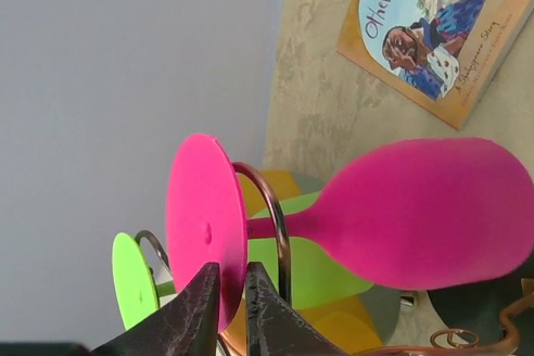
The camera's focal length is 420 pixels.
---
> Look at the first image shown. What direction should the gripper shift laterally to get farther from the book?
left
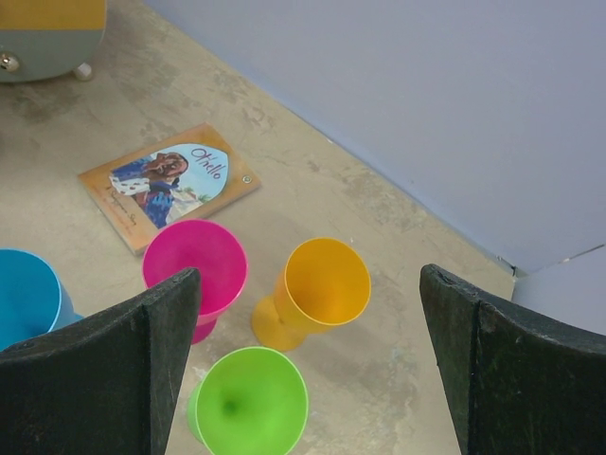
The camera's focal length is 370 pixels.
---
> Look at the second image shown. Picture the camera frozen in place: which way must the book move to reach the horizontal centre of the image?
right
